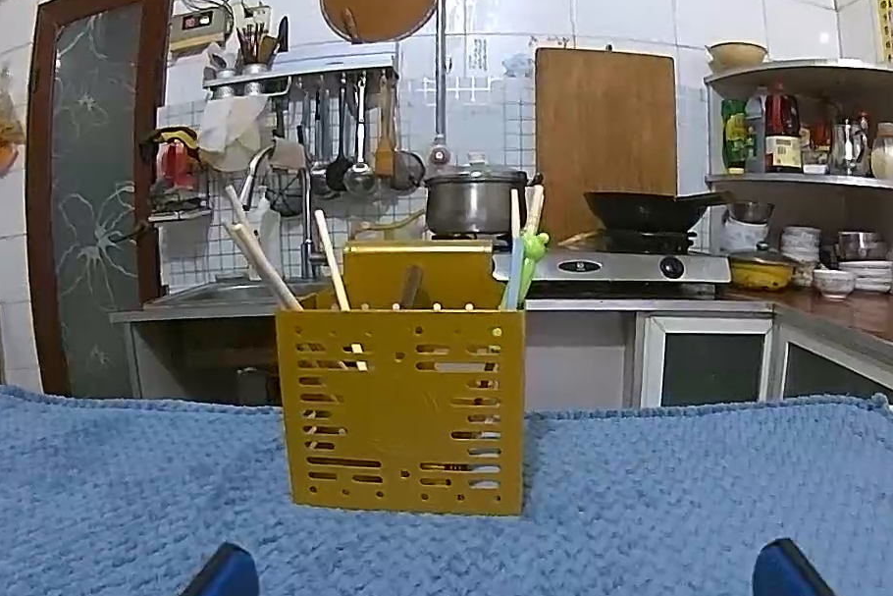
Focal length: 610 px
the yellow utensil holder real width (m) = 0.150
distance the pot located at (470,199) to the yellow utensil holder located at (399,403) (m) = 1.086
